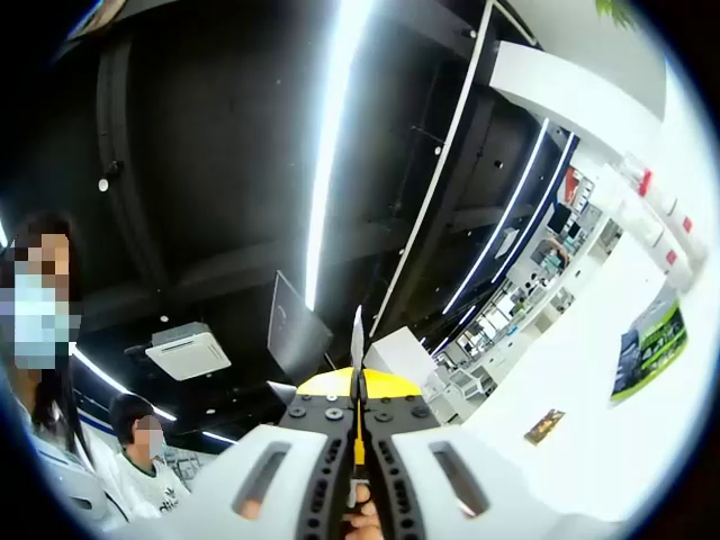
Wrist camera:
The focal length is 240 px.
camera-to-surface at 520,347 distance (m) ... 2.09
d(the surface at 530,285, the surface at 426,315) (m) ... 2.54
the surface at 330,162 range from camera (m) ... 1.74
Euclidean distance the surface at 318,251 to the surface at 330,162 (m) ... 0.91
